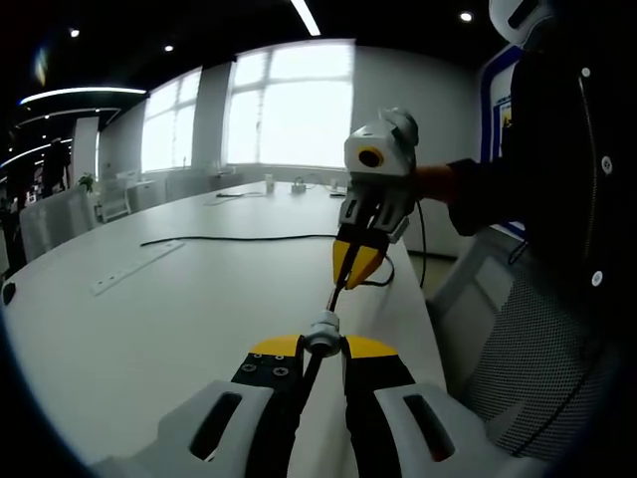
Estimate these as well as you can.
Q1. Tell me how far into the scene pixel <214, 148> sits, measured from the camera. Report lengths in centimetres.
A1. 259.8 centimetres

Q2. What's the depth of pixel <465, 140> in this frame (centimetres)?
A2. 183.4 centimetres

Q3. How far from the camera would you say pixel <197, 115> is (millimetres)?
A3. 2474 millimetres

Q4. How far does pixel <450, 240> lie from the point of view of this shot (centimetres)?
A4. 233.4 centimetres

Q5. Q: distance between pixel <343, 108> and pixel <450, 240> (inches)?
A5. 82.3 inches

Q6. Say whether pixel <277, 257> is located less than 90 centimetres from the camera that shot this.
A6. yes

